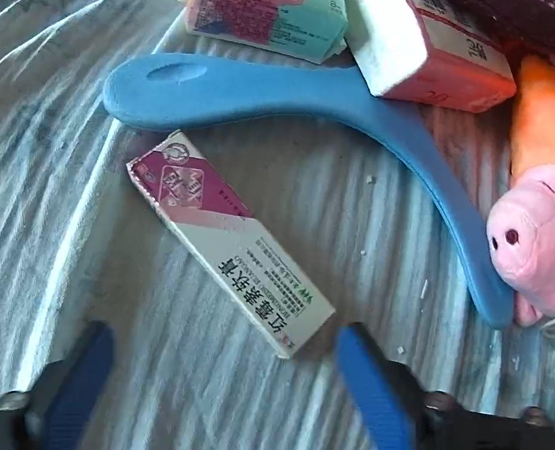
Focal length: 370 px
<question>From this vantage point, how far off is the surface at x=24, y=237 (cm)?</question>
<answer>The surface at x=24, y=237 sits about 11.7 cm away.</answer>
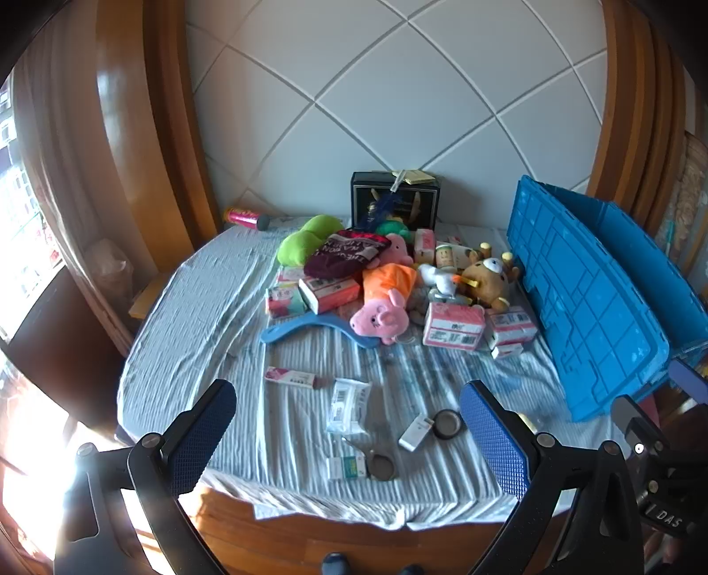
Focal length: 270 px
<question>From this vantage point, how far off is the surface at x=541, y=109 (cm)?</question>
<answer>The surface at x=541, y=109 sits about 45.1 cm away.</answer>
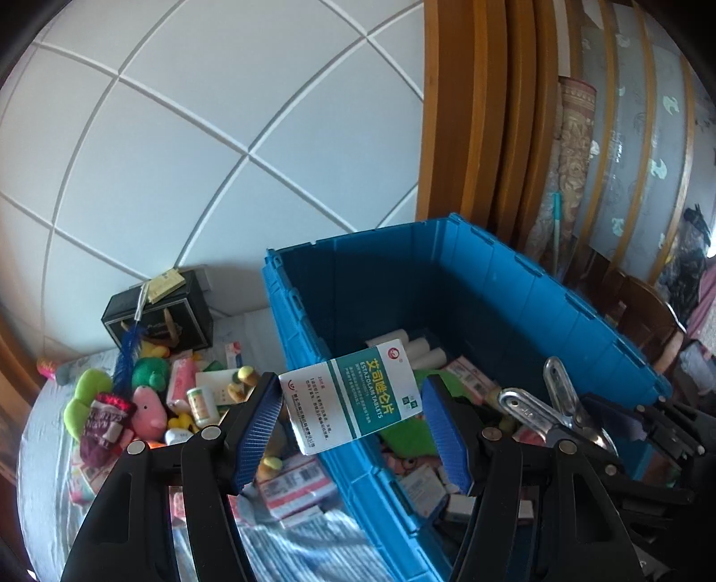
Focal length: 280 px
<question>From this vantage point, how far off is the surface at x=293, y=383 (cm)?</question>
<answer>The surface at x=293, y=383 sits about 11.4 cm away.</answer>
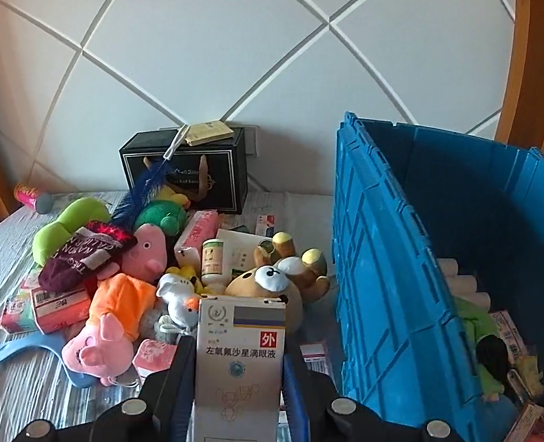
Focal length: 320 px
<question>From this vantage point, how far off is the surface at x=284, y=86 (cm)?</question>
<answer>The surface at x=284, y=86 sits about 66.2 cm away.</answer>
